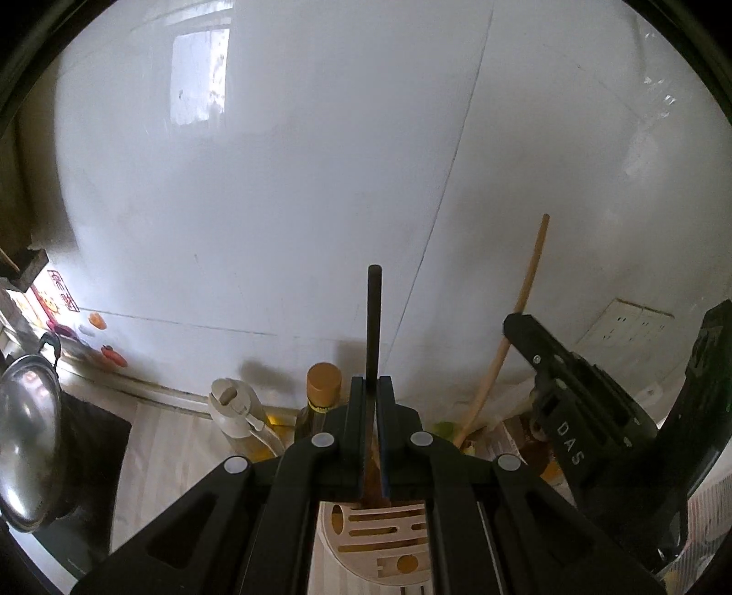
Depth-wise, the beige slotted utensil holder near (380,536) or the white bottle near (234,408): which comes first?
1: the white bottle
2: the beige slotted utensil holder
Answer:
2: the beige slotted utensil holder
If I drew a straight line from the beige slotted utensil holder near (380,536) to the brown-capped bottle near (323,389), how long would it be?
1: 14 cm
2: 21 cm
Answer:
1: 14 cm
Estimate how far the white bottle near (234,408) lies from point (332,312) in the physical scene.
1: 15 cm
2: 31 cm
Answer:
1: 15 cm
